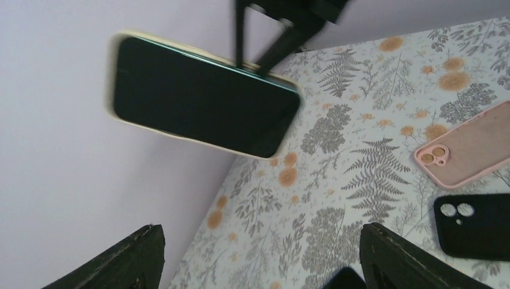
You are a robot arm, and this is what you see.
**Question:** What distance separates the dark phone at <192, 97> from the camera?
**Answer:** 20.2 cm.

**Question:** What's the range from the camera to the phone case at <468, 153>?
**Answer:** 35.6 cm.

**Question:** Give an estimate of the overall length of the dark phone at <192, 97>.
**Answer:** 14.1 cm.

